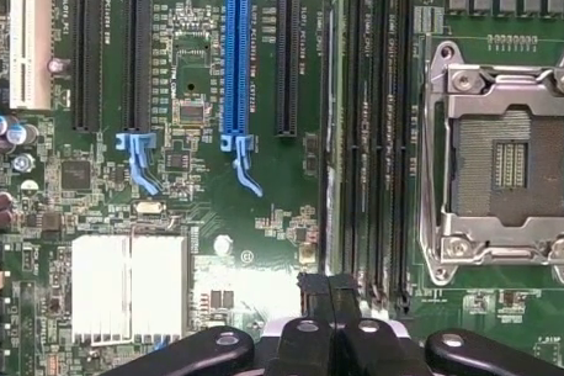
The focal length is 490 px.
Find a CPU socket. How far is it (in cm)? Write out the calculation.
Location: (512, 170)
Edge pixels: (515, 67), (515, 263)
Size in pixels = 263 − 67 = 196 px
Physical size ≈ 8.3 cm
Distance from the camera = focal length × physical size / size in pixels = 490 × 8.3 / 196 = 20.8 cm
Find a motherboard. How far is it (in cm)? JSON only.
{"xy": [264, 59], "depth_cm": 20.3}
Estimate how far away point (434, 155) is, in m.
0.204
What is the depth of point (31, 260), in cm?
20.1
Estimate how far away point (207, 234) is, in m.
0.203
